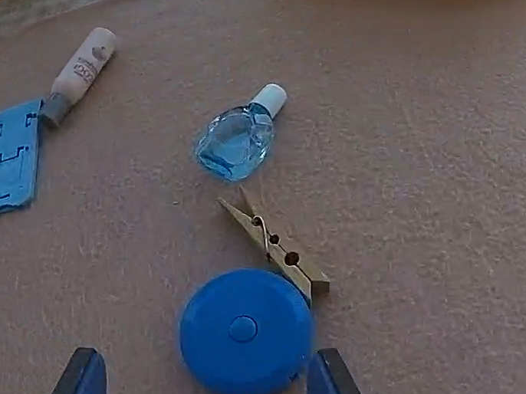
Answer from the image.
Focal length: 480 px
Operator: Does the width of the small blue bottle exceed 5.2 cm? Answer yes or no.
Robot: no
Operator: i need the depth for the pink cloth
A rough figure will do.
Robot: 19 cm or so.
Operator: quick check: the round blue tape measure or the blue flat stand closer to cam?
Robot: The nearer one is the round blue tape measure.
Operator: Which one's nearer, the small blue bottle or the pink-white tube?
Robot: It looks like the small blue bottle is nearer.
